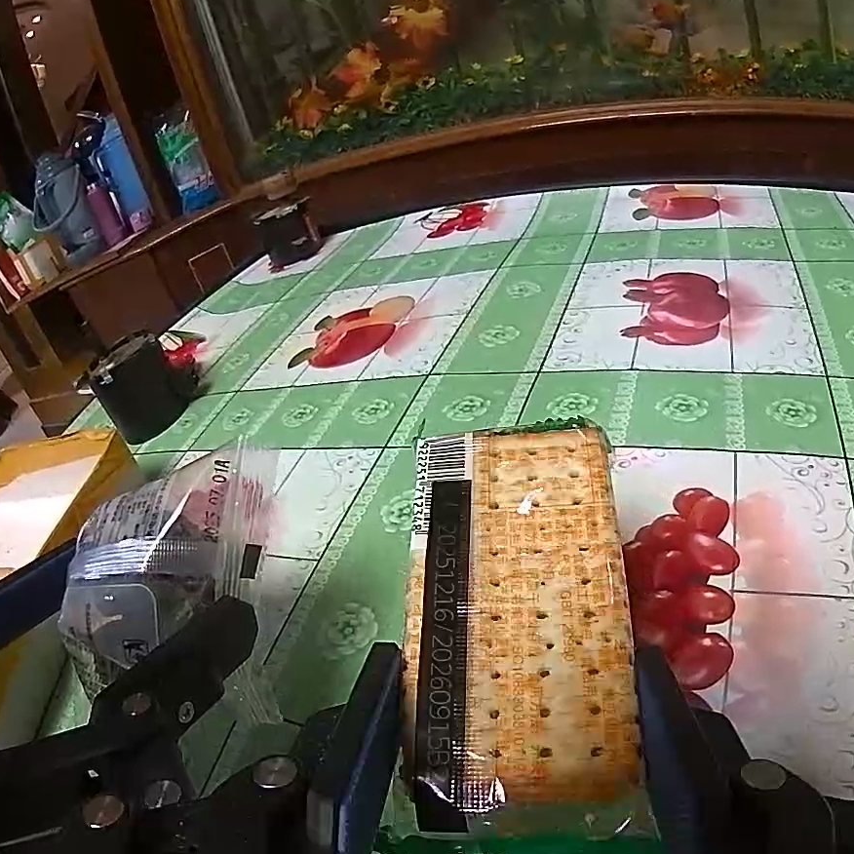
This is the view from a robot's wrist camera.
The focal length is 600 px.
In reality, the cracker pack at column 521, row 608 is 4.5 centimeters wide.
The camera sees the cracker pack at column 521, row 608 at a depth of 12.0 centimeters.
